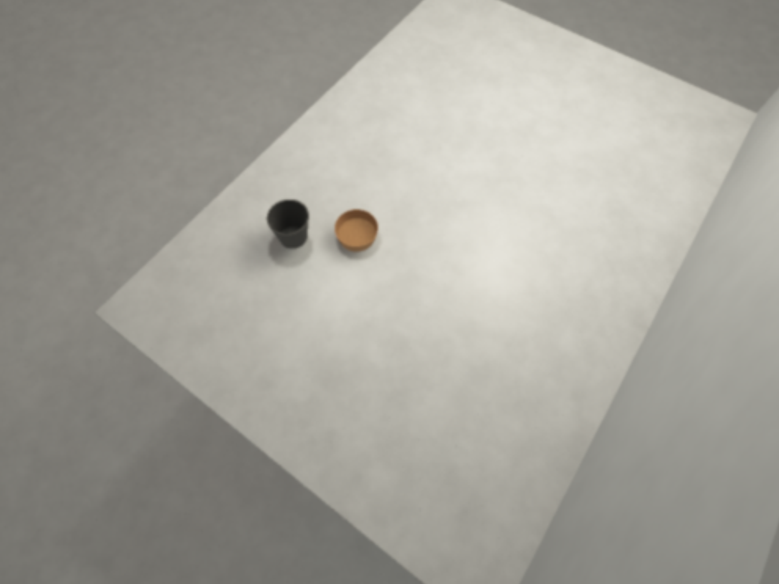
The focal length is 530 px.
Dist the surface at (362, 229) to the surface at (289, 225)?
about 15 centimetres
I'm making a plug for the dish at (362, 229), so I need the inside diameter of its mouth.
about 8 centimetres
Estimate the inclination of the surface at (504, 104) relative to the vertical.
about 90°
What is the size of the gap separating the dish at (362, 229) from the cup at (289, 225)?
about 5 centimetres
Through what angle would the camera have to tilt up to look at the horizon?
about 66°
